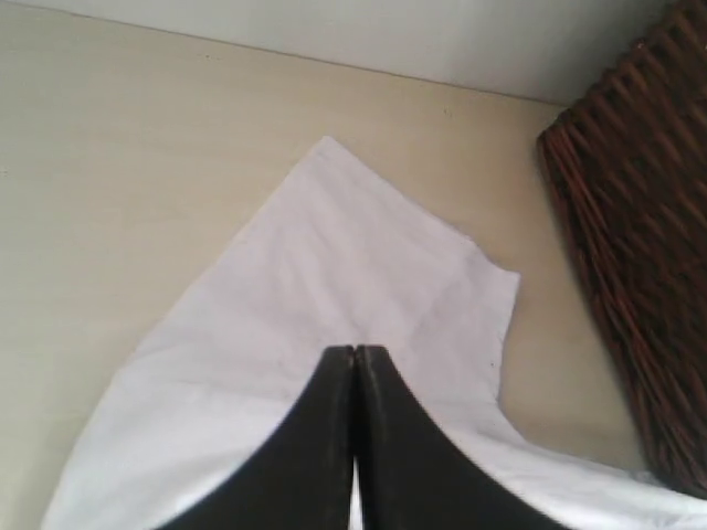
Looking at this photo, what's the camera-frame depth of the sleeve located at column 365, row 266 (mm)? about 354 millimeters
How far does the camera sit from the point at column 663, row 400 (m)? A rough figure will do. about 0.33 meters
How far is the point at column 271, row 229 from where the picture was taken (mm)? about 347 millimeters
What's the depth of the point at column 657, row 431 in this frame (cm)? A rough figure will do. about 33 centimeters
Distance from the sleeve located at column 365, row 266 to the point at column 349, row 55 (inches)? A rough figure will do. about 7 inches
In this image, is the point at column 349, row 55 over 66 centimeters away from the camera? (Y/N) N
